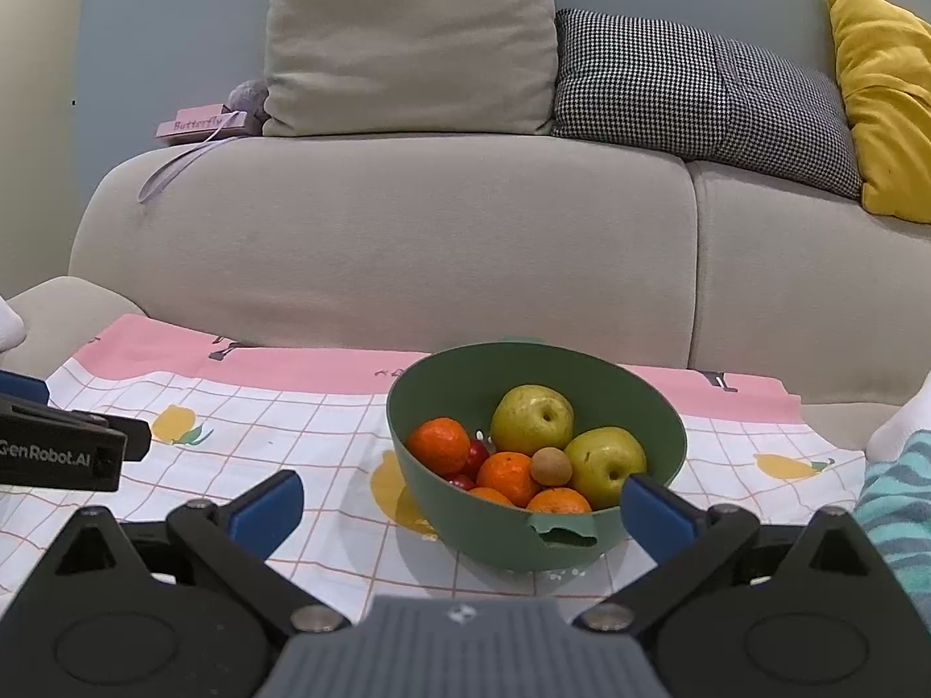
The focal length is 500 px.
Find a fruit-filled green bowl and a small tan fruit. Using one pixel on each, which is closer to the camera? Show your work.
Fruit-filled green bowl: at (462, 382), depth ≈ 39.5 cm
Small tan fruit: at (549, 466), depth ≈ 32.9 cm
Comparison: 32.9 < 39.5
Answer: small tan fruit
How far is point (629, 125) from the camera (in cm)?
57.6
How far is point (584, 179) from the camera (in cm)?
57.0
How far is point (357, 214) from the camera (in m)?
0.59
